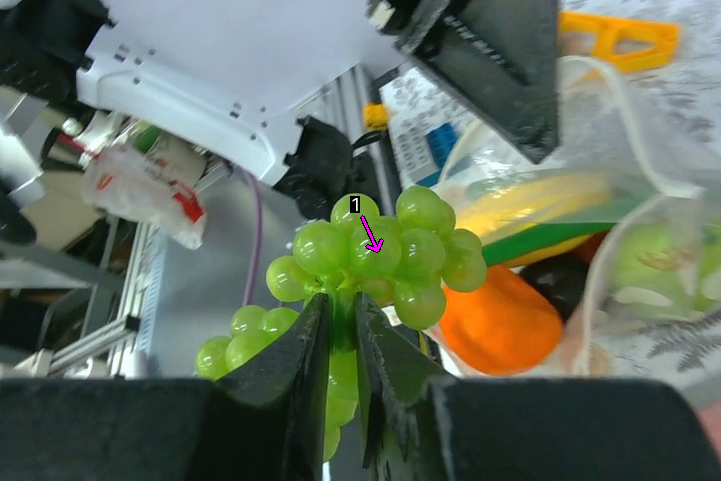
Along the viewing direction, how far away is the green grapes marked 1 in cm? 14.8 centimeters
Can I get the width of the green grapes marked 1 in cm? 1.8 centimeters
